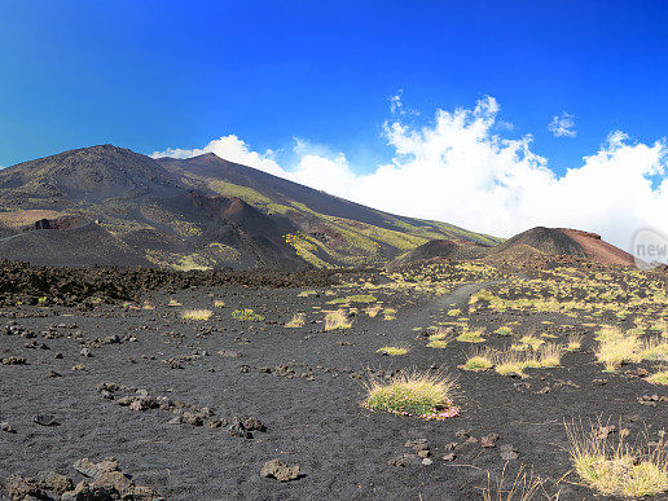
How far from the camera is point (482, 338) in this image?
51.4 ft

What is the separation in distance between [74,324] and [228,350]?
6.05m

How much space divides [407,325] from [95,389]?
14.1m

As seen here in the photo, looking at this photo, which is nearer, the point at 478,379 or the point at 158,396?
the point at 158,396

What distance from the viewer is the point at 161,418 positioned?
23.4 ft

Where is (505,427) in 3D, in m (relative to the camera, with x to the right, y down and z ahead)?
(2.68, 2.76, 6.63)

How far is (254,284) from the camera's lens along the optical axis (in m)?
35.3

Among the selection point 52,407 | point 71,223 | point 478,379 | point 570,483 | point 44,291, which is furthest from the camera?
point 71,223

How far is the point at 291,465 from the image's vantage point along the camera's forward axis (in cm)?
545

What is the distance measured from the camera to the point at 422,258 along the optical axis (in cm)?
6403

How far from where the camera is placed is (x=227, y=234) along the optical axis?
2690 inches

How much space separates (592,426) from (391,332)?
42.0 feet

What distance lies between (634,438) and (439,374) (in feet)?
17.6

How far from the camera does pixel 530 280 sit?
38029mm

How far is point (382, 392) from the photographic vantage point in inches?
316

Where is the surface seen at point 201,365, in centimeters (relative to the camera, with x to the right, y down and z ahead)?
(-324, 293, 1202)

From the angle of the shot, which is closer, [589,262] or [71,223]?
[589,262]

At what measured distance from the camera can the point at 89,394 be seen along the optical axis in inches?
330

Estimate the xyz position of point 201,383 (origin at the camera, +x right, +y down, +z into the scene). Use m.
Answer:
(-2.67, 2.78, 9.88)

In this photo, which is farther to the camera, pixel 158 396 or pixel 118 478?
pixel 158 396

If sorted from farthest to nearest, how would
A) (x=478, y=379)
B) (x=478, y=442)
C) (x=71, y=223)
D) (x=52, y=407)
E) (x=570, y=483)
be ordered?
1. (x=71, y=223)
2. (x=478, y=379)
3. (x=52, y=407)
4. (x=478, y=442)
5. (x=570, y=483)

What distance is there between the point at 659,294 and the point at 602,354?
2442 cm

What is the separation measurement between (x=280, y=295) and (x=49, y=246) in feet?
82.2
